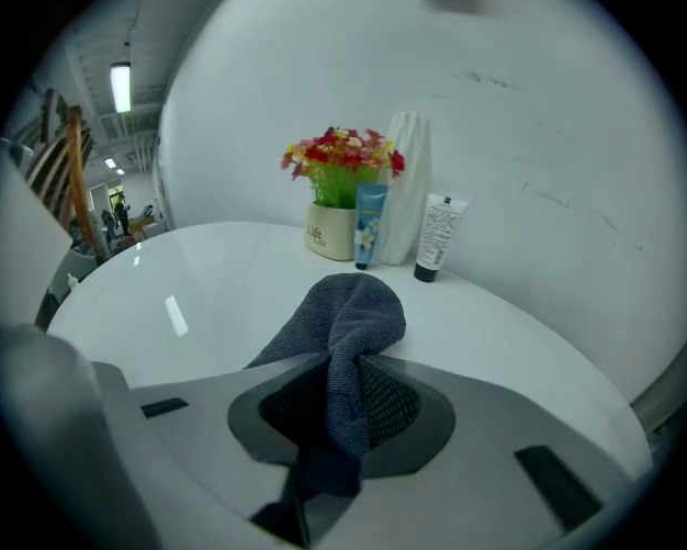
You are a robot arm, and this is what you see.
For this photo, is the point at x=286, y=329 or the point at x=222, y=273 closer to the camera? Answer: The point at x=286, y=329
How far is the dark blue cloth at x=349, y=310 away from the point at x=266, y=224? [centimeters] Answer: About 40 centimetres
